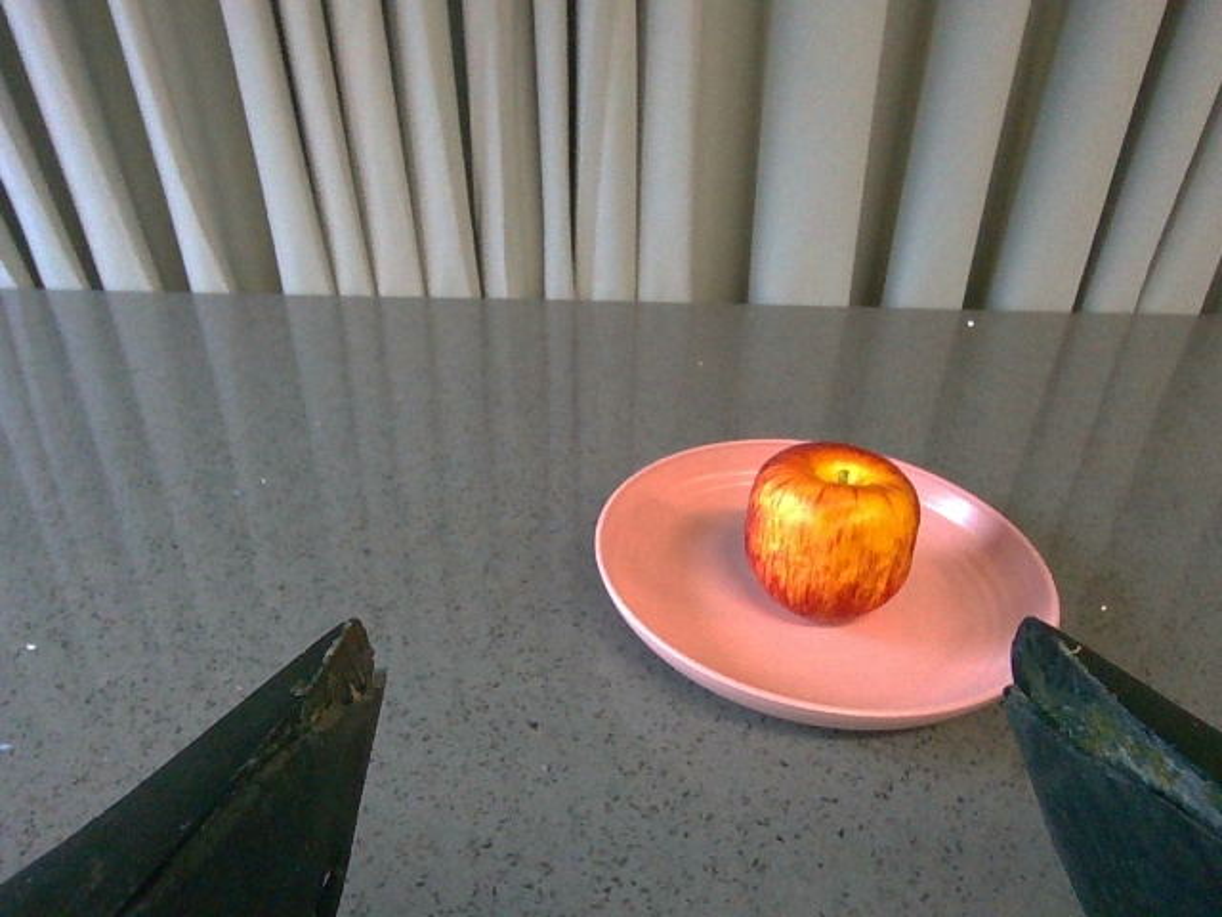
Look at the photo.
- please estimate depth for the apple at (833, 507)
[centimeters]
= 29.1
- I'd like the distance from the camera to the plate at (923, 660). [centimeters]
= 30.6
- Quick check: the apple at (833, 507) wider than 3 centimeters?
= Yep.
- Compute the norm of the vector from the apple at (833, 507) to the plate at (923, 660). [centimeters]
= 7.6
